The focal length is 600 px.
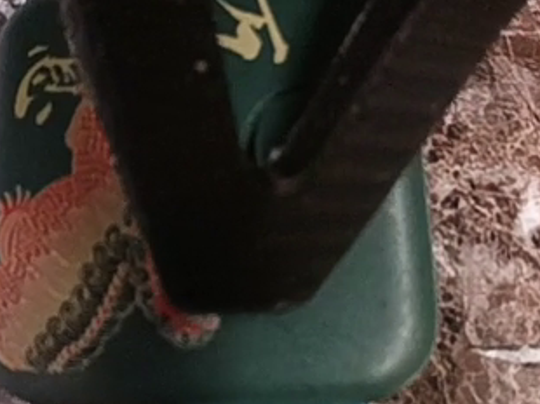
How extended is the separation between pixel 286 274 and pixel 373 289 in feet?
0.040

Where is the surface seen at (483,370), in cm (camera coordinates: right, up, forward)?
(5.3, -4.2, 13.9)

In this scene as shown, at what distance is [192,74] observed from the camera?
0.145 feet

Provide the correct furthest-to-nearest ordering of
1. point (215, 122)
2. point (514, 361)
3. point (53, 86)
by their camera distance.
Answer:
point (514, 361) > point (53, 86) > point (215, 122)

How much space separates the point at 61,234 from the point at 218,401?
0.026 metres

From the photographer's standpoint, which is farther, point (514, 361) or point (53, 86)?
point (514, 361)

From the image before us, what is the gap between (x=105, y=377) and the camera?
63 mm

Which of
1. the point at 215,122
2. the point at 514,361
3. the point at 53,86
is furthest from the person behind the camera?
the point at 514,361

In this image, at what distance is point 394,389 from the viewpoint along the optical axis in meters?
0.063

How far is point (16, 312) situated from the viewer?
0.214 feet

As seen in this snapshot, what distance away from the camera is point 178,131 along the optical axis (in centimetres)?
4.7

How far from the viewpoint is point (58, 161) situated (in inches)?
2.72

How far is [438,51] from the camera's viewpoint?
0.160 ft

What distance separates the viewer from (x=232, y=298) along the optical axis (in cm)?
5.7

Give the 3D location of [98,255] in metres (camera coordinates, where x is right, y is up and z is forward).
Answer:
(-0.019, -0.006, 0.066)

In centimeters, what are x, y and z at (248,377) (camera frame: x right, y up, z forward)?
(-0.2, -1.9, 6.3)

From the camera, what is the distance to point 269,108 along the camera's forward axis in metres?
0.073

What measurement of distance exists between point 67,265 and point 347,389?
0.034 meters

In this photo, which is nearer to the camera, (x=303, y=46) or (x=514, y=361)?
(x=303, y=46)

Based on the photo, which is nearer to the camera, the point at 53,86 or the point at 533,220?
the point at 53,86

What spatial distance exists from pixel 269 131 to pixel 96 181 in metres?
0.021

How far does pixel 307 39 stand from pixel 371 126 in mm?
28

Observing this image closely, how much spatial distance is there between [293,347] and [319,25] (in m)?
0.041
